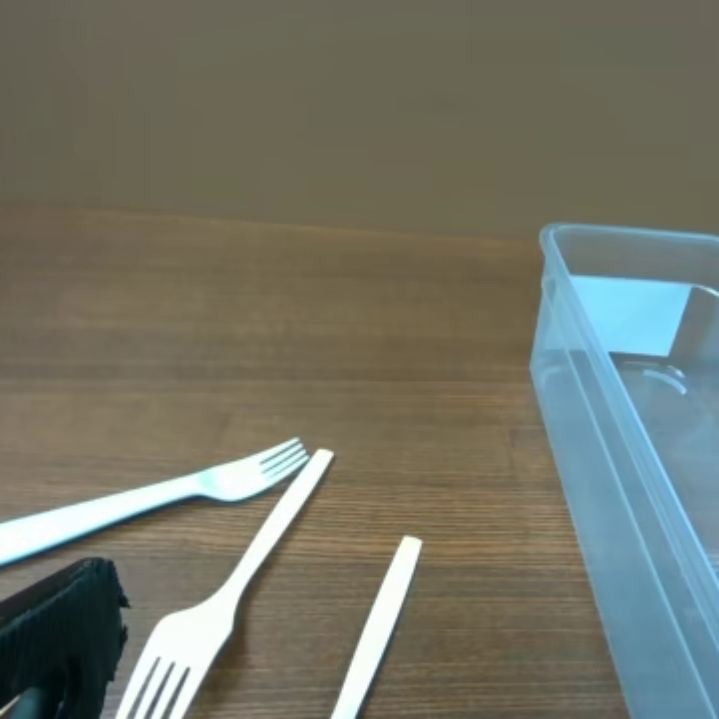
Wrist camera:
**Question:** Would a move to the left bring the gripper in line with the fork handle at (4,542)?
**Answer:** yes

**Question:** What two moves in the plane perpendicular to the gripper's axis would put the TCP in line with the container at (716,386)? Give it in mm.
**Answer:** right 193, then down 138

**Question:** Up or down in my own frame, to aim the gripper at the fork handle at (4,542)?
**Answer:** down

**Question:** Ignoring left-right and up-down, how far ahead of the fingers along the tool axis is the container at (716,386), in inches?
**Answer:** 12.6

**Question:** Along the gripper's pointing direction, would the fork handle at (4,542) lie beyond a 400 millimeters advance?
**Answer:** no

